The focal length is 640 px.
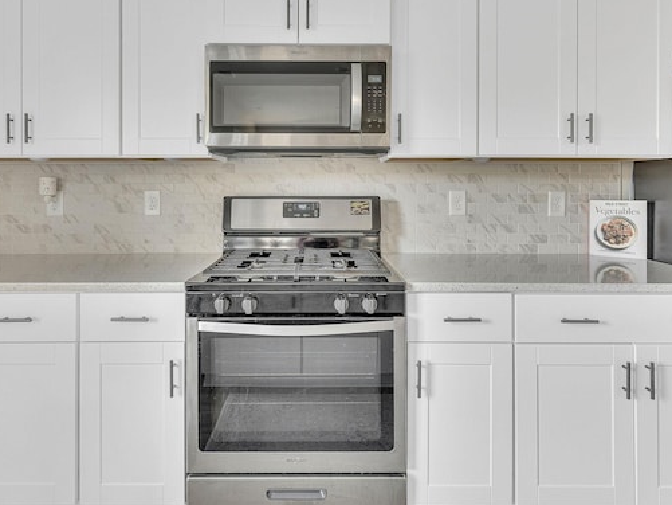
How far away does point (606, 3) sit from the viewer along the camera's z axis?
7.97 ft

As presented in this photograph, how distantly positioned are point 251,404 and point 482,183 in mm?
1416

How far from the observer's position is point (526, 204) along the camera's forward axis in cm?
282

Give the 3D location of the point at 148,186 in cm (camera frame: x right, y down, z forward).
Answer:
(-81, -29, 278)

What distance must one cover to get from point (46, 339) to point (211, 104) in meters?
1.01

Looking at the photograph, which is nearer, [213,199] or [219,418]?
[219,418]

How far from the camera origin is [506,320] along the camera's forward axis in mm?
2114

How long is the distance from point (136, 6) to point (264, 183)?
0.85 m

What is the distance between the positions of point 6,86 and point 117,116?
0.43 m

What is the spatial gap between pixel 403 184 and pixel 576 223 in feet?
2.53

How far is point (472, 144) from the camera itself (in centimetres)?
245

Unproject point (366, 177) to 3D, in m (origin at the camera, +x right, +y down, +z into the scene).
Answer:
(0.13, -0.32, 2.79)

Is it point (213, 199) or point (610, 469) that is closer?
point (610, 469)

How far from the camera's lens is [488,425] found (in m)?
2.12

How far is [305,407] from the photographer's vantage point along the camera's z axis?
81.6 inches

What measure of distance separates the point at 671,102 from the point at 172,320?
6.51 feet

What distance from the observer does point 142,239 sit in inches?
110

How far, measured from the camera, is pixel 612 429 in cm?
212

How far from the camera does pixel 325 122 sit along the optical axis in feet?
7.91

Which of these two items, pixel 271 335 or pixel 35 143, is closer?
pixel 271 335

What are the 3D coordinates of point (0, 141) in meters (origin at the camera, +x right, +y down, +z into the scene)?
(-1.27, -0.42, 2.41)
